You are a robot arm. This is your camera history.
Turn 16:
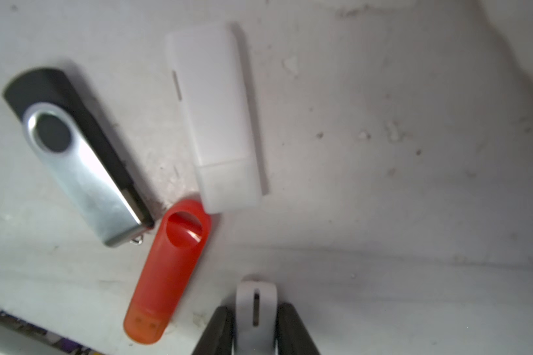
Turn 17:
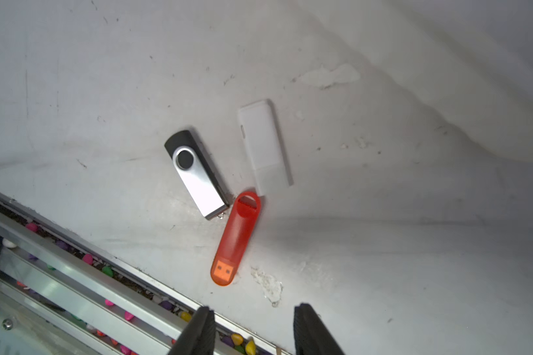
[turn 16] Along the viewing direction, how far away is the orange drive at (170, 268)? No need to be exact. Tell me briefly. Depth: 0.08 m.
